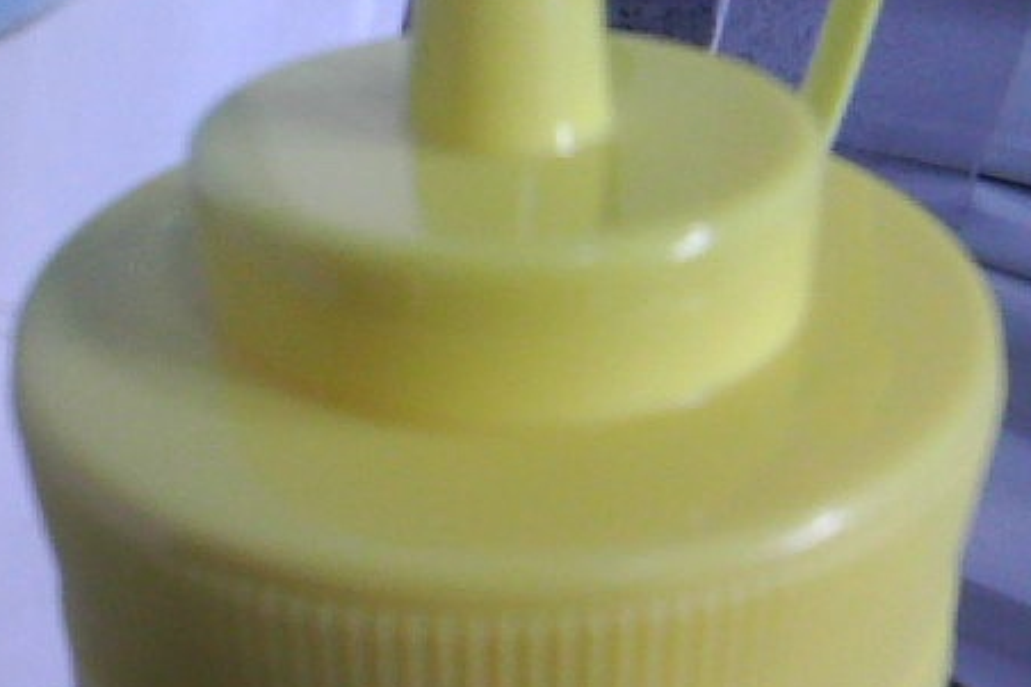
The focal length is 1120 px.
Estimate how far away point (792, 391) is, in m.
0.06
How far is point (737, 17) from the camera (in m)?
0.29
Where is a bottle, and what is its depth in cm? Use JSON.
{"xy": [512, 425], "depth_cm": 6.0}
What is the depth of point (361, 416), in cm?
6.1
